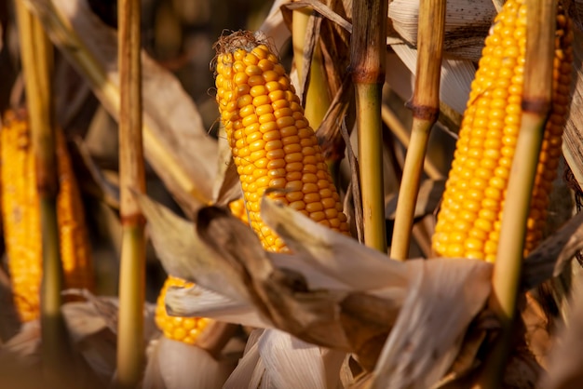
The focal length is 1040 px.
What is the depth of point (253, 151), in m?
0.604
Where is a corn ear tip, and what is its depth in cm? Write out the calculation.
Location: (238, 42)
Edge pixels: (213, 49), (267, 36)
Span in the image = √((267 - 213)² + (49 - 36)²) = 56 px
Physical span ≈ 3.3 cm
Depth = focal length · physical span / span in the image = 1040 · 3.3 / 56 = 61.3 cm
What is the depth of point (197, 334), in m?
0.808
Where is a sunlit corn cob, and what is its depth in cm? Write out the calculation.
Location: (271, 136)
Edge pixels: (230, 35), (334, 229)
Span in the image = √((334 - 230)² + (229 - 35)²) = 220 px
Physical span ≈ 12.8 cm
Depth = focal length · physical span / span in the image = 1040 · 12.8 / 220 = 60.5 cm
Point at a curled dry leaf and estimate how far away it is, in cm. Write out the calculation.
Location: (188, 252)
Edge pixels: (136, 197), (249, 301)
Span in the image = √((249 - 136)² + (301 - 197)²) = 154 px
Physical span ≈ 7.9 cm
Depth = focal length · physical span / span in the image = 1040 · 7.9 / 154 = 53.4 cm
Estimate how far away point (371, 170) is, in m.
0.613
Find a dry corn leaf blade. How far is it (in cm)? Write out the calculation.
Location: (273, 281)
Edge pixels: (198, 212), (345, 348)
Span in the image = √((345 - 198)² + (348 - 212)²) = 200 px
Physical span ≈ 10.0 cm
Depth = focal length · physical span / span in the image = 1040 · 10.0 / 200 = 52.0 cm
